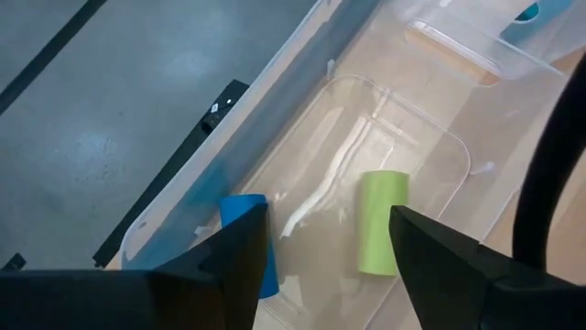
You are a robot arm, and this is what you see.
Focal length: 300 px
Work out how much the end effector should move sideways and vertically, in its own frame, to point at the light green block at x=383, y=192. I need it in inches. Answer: 1.8 right, 1.0 down
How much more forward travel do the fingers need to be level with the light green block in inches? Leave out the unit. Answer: 3.2
